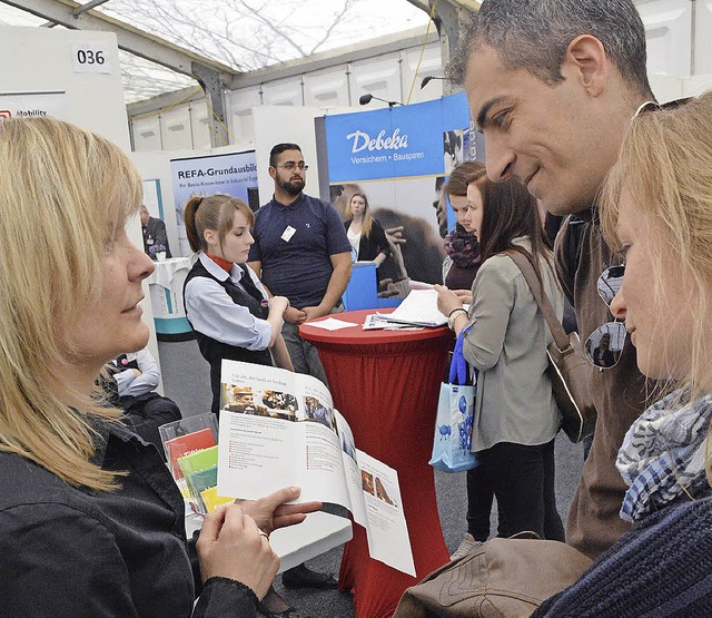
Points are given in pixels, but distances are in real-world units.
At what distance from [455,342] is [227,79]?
8.06 m

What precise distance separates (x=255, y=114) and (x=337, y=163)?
32.4 inches

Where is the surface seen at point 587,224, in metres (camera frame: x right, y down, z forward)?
(0.44, -0.16, 1.15)

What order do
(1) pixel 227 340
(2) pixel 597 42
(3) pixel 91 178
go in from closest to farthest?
(3) pixel 91 178, (2) pixel 597 42, (1) pixel 227 340

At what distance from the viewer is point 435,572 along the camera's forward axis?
910mm

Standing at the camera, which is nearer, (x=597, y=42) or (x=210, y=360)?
(x=597, y=42)

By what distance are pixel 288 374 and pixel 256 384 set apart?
115 mm

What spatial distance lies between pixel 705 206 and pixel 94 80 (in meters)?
3.22

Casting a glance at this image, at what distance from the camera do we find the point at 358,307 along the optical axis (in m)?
5.26

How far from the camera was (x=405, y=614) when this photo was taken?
0.88 m

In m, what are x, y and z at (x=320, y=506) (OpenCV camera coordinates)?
(-0.06, 0.36, 1.10)

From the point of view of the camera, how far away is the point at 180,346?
7164 mm

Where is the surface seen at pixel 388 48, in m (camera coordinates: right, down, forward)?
(0.38, -3.03, 7.11)

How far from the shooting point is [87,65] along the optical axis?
3.11 m

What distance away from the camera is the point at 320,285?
3.82 metres

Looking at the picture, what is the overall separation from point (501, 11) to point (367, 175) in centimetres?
419

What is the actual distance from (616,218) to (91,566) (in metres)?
0.72

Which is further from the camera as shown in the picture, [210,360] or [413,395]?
[210,360]

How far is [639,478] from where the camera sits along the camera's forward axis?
647 mm

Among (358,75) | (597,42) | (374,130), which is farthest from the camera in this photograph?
(358,75)

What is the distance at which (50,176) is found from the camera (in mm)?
759

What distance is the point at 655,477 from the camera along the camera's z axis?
62cm

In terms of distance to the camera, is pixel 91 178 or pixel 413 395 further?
pixel 413 395
